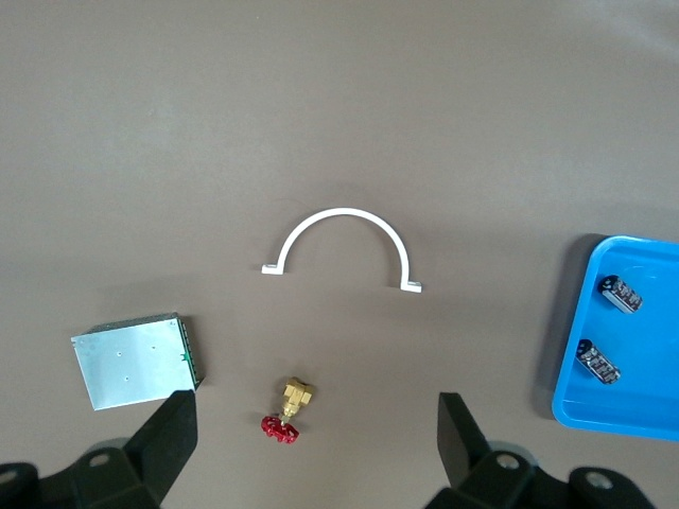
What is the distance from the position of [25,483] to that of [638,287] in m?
0.653

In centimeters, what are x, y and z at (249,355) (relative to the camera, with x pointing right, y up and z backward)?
(-12.3, -12.8, -54.2)

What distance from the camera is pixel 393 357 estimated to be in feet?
1.809

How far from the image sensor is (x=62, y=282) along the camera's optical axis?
1.688 feet

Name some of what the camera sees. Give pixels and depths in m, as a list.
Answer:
- red handle (280, 429): 0.527 m
- grey metal box (134, 358): 0.497 m
- white curved clip (342, 212): 0.493 m

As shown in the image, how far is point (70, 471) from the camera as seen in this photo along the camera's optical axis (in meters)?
0.102

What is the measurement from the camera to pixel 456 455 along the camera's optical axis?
125 millimetres

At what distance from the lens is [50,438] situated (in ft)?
1.796

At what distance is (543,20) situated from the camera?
1.604 ft

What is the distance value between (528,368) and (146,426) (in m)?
0.551

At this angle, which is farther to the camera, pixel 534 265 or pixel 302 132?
pixel 534 265

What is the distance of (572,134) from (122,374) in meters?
0.634

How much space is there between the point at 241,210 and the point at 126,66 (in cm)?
21.1

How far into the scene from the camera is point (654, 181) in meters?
0.528

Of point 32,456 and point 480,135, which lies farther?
point 32,456

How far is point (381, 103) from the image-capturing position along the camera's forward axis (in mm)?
497

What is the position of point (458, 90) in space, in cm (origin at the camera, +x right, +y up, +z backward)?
(14.1, 20.5, -49.8)
